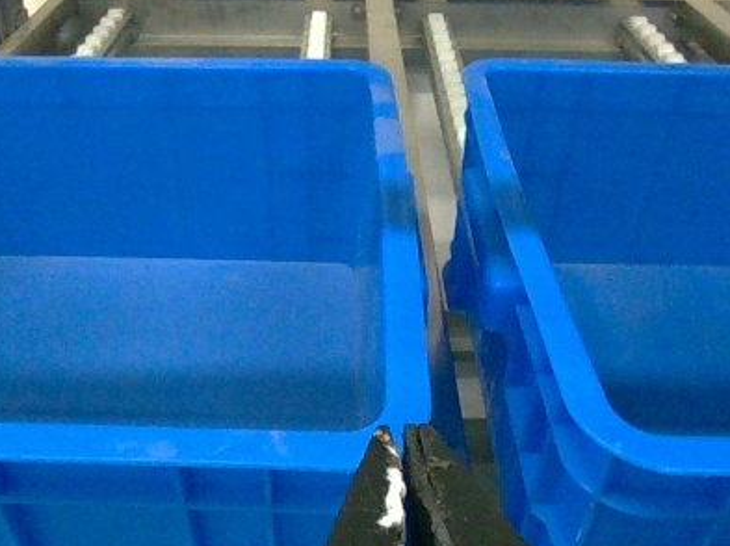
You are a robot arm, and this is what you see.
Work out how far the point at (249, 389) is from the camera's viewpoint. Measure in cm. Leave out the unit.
47
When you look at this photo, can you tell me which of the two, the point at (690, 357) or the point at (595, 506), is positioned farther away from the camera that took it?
point at (690, 357)
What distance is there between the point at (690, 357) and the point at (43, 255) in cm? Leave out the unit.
46
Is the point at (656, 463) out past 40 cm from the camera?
No.
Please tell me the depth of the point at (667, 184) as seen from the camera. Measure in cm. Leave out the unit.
53
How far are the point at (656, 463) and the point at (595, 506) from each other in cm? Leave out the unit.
4
